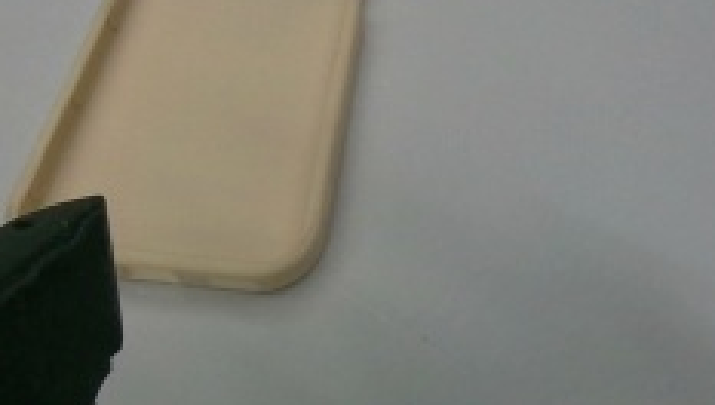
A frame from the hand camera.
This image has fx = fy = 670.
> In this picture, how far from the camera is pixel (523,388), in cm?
~15 cm
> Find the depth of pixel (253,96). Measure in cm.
~19 cm
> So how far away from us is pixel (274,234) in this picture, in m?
~0.17 m
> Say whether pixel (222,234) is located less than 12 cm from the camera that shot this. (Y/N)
N
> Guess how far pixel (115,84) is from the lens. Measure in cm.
~20 cm
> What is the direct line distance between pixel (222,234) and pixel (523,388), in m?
~0.08 m
